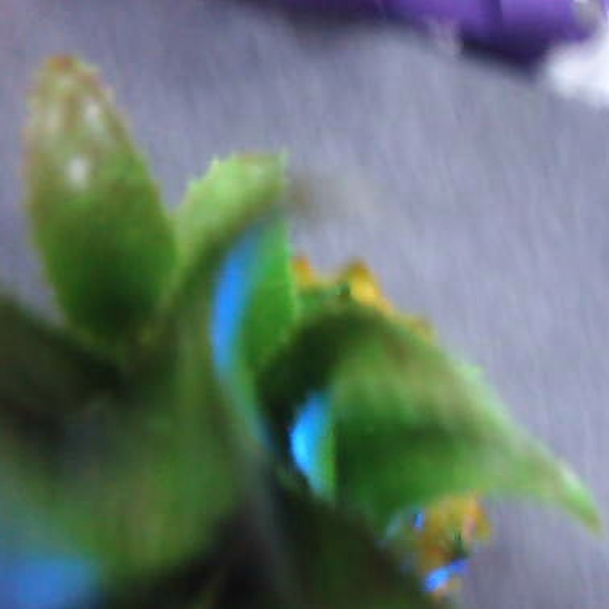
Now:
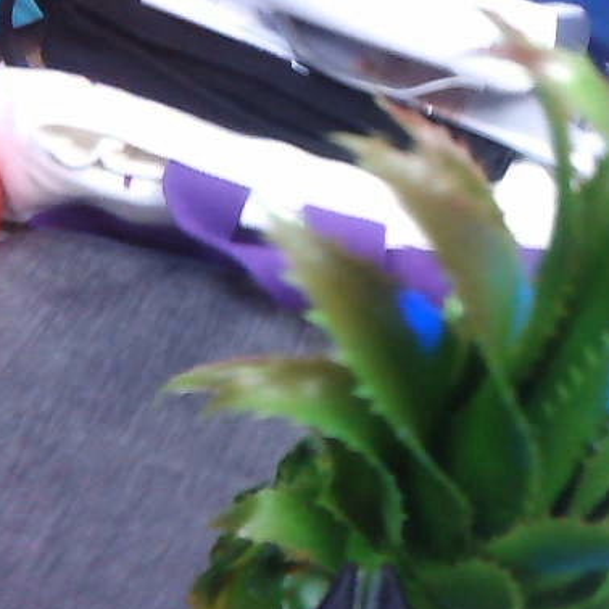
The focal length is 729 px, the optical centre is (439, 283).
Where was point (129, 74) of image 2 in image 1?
out of view
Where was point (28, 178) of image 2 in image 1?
out of view
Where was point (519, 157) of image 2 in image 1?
out of view
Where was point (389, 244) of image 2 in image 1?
out of view
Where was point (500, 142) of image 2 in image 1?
out of view
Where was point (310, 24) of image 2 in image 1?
out of view
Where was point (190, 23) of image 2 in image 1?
out of view
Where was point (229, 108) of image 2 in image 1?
out of view
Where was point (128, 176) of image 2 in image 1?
out of view
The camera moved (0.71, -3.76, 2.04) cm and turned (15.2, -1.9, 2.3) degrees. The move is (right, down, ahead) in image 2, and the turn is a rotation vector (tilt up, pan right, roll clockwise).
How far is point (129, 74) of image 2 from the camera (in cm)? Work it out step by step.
Same point in image 1: out of view, so can't triangulate
Depth by eye ~ 35.9 cm
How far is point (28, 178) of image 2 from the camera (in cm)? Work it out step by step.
Same point in image 1: out of view, so can't triangulate
Depth by eye ~ 30.0 cm
